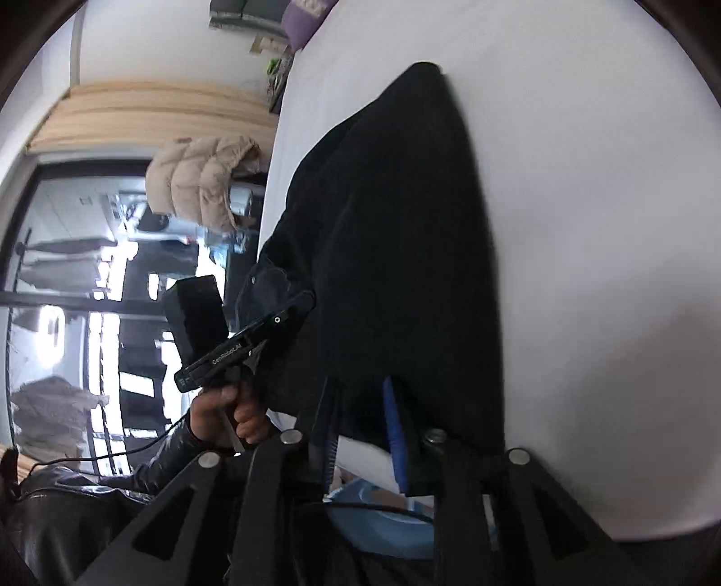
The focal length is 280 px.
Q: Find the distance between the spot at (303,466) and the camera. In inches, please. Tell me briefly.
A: From where the picture was taken, the spot at (303,466) is about 2.9 in away.
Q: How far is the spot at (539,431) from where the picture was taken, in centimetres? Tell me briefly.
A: The estimated depth of the spot at (539,431) from the camera is 8.3 cm.
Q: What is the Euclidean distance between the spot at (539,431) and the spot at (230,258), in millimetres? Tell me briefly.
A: Straight-line distance, the spot at (539,431) to the spot at (230,258): 1791 mm.
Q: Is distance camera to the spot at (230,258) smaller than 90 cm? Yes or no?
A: no
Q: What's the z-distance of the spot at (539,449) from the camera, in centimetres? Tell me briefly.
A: The camera is separated from the spot at (539,449) by 8.1 cm.
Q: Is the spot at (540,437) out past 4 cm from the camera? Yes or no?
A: yes
